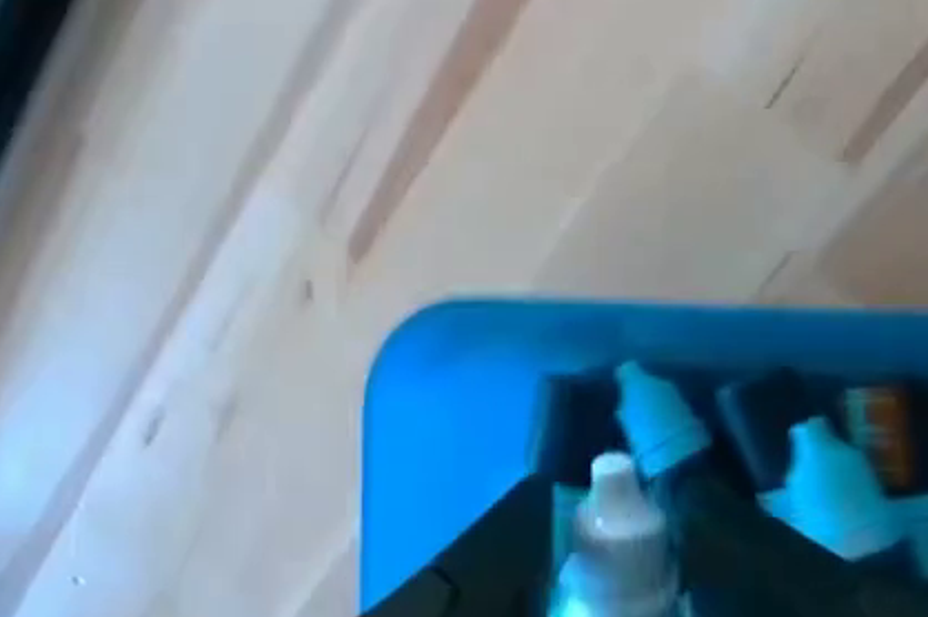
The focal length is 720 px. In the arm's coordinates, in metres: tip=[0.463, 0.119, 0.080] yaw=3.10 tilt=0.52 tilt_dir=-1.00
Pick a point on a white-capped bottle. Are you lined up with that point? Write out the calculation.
White-capped bottle: pixel (620, 542)
Spot straight below the gripper: (630, 514)
Error right in the picture: about 0.000 m
Error up in the picture: about -0.004 m
Picture right, in the arm's axes = (cos(yaw), sin(yaw)) = (cos(3.10), sin(3.10)) = (-0.999, 0.042)
Picture up, in the arm's axes = (-sin(yaw), cos(yaw)) = (-0.042, -0.999)
Move = error right * picture right + error up * picture up = 0.000 * (-0.999, 0.042) + (-0.004) * (-0.042, -0.999) = (0.000, 0.004) m
Goal = tip + move = (0.463, 0.119) + (0.000, 0.004) = (0.463, 0.123) m
Distance to move = sqrt(0.000^2 + 0.004^2) = 0.004 m
Lined up (within 0.02 m)? 0.004 < 0.02, so yes
